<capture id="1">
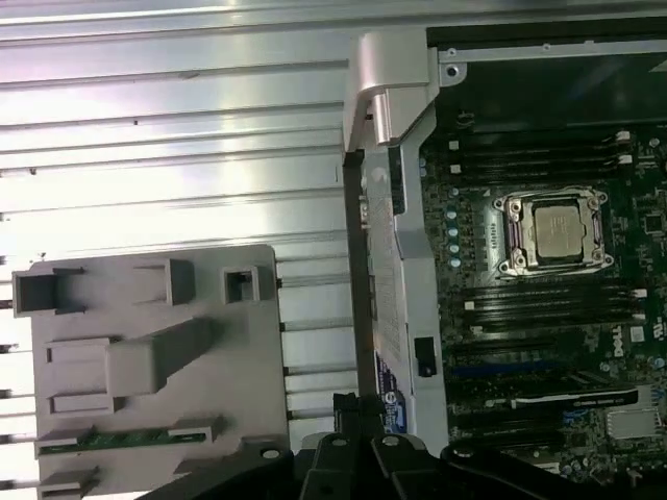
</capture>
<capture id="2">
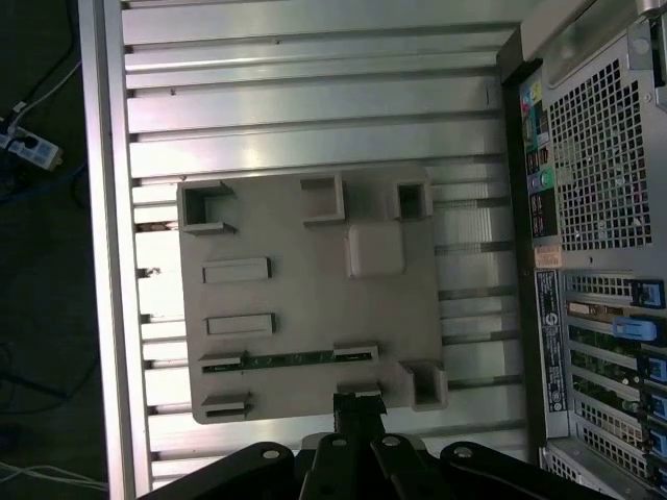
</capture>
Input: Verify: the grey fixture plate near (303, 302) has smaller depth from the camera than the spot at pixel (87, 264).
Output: yes
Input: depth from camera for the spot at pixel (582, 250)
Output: ~28.2 centimetres
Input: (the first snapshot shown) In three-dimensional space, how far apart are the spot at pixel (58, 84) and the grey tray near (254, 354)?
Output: ~30.5 centimetres
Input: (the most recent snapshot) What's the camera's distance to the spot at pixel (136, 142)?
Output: ~36.0 centimetres
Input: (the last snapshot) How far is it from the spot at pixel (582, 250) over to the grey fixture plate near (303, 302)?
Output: ~21.3 centimetres
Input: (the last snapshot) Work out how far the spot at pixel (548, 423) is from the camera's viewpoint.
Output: ~34.4 centimetres
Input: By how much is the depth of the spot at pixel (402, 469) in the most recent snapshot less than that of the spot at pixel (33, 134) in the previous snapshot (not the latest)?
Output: 27.6 centimetres
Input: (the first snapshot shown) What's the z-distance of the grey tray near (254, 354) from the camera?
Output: ~36.3 centimetres
